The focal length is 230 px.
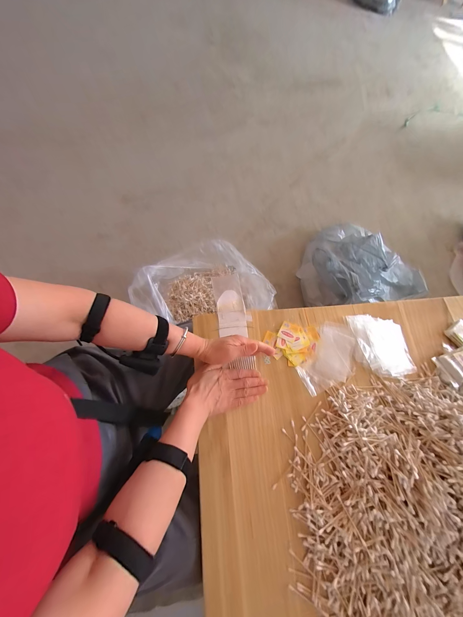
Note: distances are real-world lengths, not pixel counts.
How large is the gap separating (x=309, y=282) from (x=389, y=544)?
0.845 m

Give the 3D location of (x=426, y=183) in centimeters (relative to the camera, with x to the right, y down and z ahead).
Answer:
(118.0, -75.8, 139.1)

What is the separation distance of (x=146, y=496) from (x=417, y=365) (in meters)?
0.565

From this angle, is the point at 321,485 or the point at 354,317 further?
the point at 354,317

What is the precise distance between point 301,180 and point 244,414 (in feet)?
4.649

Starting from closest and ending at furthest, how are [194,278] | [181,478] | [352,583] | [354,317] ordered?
[181,478], [352,583], [354,317], [194,278]

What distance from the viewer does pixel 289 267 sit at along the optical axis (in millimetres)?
1329

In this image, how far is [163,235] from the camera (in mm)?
1529

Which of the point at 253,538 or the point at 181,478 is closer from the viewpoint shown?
the point at 181,478

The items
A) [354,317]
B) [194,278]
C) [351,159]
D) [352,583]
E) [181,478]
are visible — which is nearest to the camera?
[181,478]

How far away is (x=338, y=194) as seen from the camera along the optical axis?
51.37 inches

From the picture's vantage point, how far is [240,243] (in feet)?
4.383

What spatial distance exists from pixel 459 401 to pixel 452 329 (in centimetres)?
17.2

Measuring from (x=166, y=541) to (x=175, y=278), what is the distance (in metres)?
0.802

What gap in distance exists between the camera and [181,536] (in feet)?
1.211

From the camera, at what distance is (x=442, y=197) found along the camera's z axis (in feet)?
4.521

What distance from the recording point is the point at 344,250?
100.4 cm

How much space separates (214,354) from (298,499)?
293 mm

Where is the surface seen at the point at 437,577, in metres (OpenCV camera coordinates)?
(0.309, 0.403, 0.344)

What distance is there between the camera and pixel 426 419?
0.410m

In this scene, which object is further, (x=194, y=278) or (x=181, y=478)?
(x=194, y=278)

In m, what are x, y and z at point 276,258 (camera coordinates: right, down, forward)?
(0.264, -0.293, 1.337)

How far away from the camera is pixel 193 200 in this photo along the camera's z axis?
4.621ft
